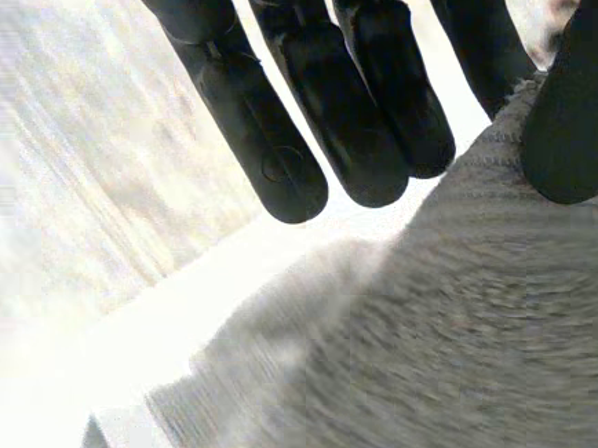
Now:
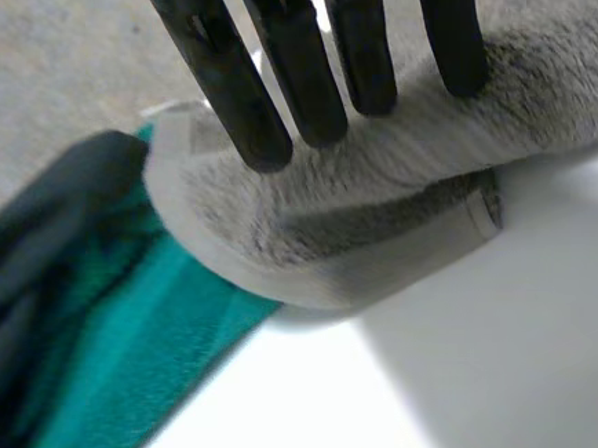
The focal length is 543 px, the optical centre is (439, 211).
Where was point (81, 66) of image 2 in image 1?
out of view
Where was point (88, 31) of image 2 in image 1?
out of view
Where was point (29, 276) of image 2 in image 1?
out of view
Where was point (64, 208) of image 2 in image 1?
out of view
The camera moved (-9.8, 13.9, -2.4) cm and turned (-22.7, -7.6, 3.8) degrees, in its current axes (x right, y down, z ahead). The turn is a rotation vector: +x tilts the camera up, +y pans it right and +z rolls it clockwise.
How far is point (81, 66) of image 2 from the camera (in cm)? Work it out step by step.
In image 1: out of view, so can't triangulate
Depth by eye ≈ 57.6 cm
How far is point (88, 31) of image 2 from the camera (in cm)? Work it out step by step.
In image 1: out of view, so can't triangulate
Depth by eye ≈ 56.9 cm
